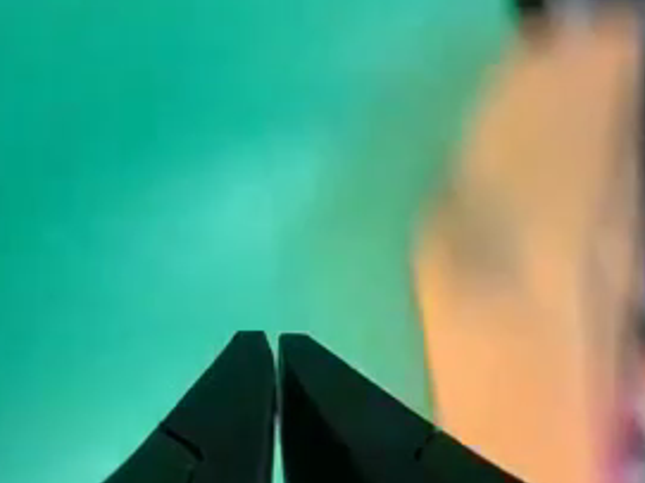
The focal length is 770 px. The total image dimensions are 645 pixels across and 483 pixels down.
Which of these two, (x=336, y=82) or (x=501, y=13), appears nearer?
(x=336, y=82)

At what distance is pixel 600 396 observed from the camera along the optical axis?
33.7 centimetres

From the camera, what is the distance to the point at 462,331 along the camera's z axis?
343mm

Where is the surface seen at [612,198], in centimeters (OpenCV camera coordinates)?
(11.3, -1.7, 32.5)

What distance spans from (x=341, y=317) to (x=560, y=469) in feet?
0.637

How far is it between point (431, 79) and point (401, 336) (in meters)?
0.093

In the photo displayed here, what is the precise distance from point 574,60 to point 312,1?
22.8 centimetres

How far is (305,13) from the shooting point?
20.1 cm

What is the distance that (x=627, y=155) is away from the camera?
345mm

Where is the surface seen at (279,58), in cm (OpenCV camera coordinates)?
(-1.1, -4.5, 19.0)

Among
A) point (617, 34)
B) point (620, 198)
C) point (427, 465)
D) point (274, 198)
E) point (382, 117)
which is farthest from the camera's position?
point (617, 34)

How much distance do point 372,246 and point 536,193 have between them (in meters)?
0.113

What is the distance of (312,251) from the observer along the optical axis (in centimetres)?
21.0

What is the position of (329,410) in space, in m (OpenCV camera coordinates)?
(0.000, 0.017, 0.081)

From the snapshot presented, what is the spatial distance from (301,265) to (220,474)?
14.0cm

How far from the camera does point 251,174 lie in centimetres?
18.1

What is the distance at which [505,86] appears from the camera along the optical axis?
37.6 cm

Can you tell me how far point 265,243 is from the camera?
18.8 centimetres

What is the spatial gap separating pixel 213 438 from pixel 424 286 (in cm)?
23.3

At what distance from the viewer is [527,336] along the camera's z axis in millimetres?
335

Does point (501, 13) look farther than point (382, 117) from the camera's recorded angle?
Yes

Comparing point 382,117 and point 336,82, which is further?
point 382,117

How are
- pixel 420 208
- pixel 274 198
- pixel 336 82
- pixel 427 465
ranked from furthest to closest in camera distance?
1. pixel 420 208
2. pixel 336 82
3. pixel 274 198
4. pixel 427 465
